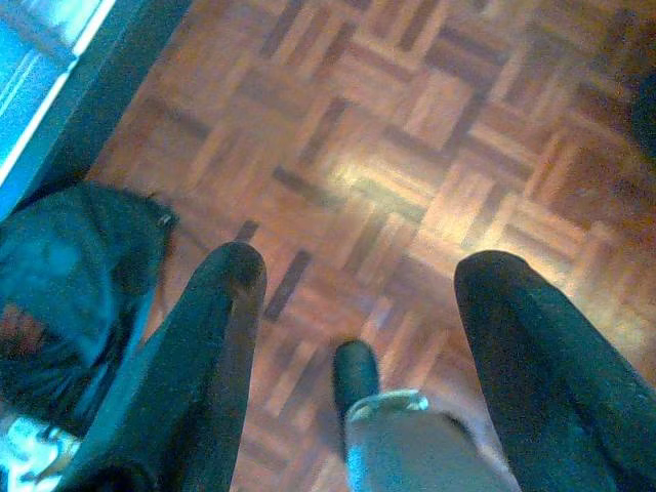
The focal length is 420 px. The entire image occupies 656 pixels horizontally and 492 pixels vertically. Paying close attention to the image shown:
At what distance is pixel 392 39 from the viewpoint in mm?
691

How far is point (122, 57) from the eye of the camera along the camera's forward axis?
0.62 m

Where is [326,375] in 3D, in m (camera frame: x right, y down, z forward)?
(-0.008, 0.207, 0.649)

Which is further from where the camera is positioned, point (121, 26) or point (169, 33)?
point (169, 33)

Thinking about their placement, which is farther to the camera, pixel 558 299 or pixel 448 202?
pixel 448 202

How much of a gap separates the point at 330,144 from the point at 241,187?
0.16m

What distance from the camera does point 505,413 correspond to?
7.8cm

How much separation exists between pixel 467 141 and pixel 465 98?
0.07m

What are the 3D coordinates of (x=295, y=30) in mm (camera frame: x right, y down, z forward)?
(-60, -357, 690)

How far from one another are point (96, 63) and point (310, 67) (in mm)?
318

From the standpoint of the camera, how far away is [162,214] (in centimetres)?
66.9

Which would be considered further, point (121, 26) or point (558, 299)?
point (121, 26)

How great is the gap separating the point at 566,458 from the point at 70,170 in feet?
2.46

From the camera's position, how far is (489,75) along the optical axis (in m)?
0.69

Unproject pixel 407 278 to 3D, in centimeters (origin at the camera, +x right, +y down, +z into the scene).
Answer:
(12.1, 5.5, 66.2)

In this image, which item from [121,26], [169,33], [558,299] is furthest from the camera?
[169,33]

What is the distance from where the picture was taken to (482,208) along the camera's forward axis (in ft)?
2.20

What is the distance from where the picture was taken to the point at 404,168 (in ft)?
2.22

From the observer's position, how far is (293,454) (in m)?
0.64

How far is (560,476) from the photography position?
6.1 centimetres

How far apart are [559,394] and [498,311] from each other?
2.2cm

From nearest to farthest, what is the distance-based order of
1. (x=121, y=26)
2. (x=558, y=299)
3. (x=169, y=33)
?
(x=558, y=299) < (x=121, y=26) < (x=169, y=33)

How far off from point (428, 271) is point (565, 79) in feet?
1.31
